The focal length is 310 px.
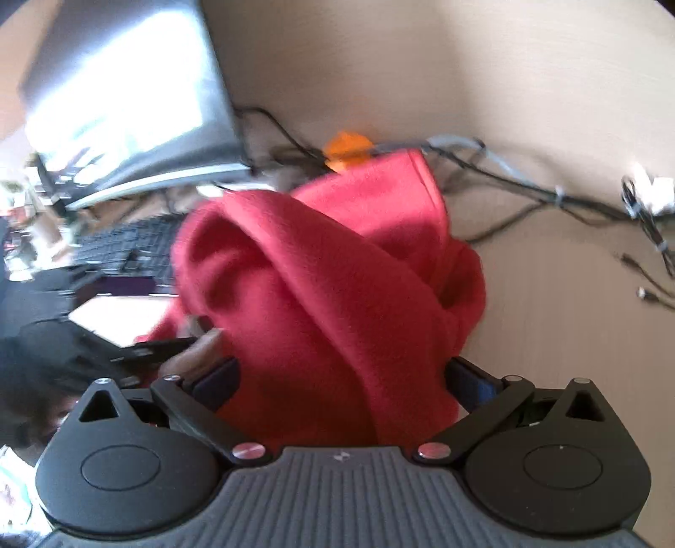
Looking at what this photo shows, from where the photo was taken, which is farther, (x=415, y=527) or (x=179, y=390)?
(x=179, y=390)

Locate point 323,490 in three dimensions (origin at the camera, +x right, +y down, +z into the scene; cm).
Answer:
(-0.3, 3.3, 4.4)

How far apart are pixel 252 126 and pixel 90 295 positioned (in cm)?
29.9

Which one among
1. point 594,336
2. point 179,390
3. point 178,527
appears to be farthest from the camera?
point 594,336

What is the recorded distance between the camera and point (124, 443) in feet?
0.16

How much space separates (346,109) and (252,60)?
137 mm

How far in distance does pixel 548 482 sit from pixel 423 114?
31.9 centimetres

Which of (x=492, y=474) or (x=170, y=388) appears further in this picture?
(x=170, y=388)

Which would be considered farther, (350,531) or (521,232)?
(521,232)

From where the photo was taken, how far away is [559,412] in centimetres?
6.2

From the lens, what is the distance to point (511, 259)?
0.783ft

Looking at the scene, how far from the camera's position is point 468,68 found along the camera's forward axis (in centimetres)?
21.6

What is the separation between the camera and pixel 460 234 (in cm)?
27.0

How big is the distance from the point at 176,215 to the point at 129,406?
358mm

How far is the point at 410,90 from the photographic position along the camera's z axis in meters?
0.26

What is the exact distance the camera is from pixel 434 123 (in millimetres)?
277

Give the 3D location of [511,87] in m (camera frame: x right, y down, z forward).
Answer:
(0.151, -0.182, 0.210)

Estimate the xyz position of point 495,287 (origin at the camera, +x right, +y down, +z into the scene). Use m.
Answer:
(0.119, -0.002, 0.228)

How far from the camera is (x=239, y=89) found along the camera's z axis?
330 millimetres

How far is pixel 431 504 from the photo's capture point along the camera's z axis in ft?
0.13

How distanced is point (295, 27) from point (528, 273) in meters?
0.33

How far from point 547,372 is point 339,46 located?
1.119 ft

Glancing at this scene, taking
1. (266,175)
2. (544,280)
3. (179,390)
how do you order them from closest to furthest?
(179,390), (544,280), (266,175)
